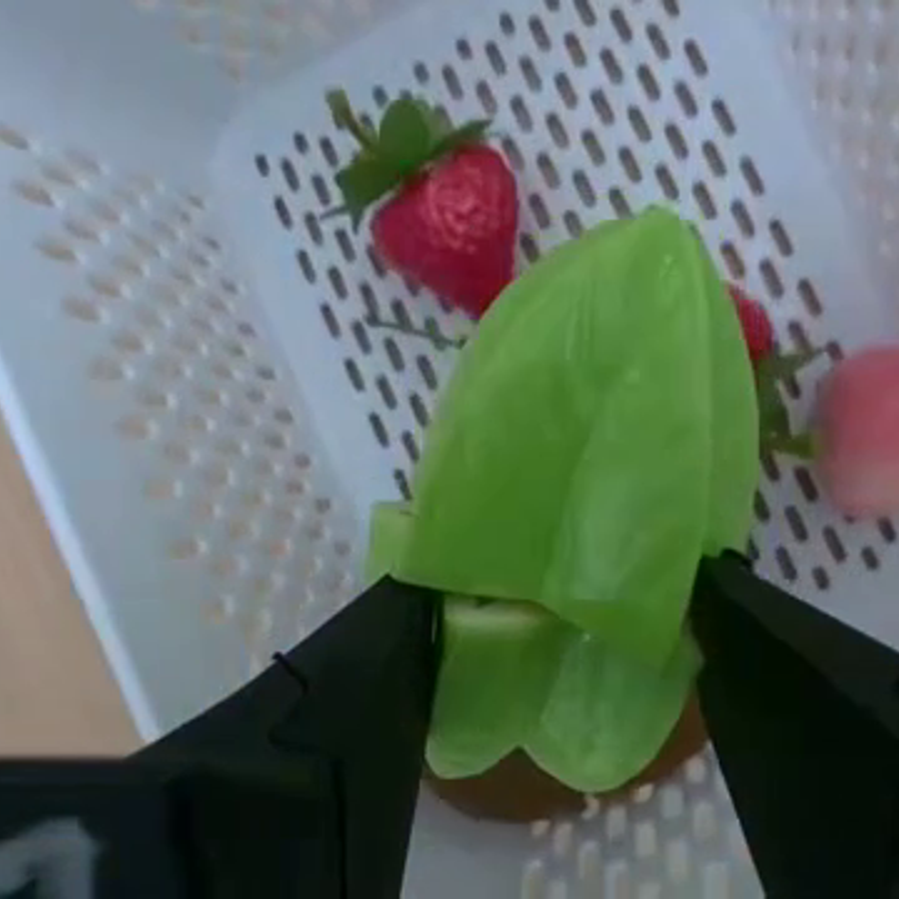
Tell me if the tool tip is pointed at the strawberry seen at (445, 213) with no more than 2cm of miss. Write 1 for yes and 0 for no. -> 0
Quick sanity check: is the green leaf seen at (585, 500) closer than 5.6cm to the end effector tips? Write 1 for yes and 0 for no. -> 1
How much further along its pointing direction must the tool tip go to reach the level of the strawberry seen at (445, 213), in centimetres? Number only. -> 6.9
